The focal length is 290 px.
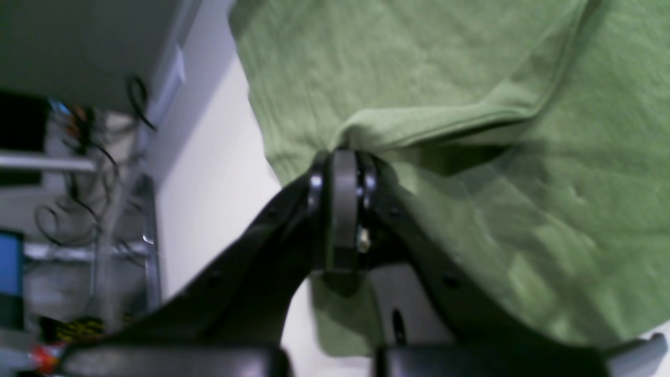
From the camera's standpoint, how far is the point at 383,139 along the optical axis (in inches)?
4.65

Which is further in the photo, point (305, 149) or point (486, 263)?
point (305, 149)

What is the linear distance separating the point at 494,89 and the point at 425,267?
0.284ft

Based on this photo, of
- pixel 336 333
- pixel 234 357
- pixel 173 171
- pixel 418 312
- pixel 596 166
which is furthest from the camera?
pixel 173 171

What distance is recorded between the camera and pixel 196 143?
1.127ft

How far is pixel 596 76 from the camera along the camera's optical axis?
0.094m

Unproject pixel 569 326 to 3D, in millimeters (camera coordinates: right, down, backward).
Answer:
(77, 45, -94)

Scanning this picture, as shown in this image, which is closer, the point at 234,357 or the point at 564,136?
the point at 234,357

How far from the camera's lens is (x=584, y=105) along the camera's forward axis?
0.314 feet

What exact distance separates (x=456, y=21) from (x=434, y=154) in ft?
0.207

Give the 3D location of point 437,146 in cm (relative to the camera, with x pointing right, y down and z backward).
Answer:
(4.1, -1.9, -12.1)

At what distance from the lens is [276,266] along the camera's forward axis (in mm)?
79

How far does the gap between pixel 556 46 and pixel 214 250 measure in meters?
0.299

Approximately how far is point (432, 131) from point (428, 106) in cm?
3.0

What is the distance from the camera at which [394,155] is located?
5.03 inches

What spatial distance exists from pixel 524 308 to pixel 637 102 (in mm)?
76

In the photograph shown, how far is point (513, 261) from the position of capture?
10.8 centimetres

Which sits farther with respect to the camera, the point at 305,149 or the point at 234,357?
the point at 305,149

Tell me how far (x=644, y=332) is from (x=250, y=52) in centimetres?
30.1

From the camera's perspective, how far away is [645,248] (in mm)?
83

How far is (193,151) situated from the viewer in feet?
1.140

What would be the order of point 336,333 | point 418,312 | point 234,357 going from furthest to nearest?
point 336,333
point 418,312
point 234,357

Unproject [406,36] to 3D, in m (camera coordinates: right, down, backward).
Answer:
(0.034, -0.080, -0.146)
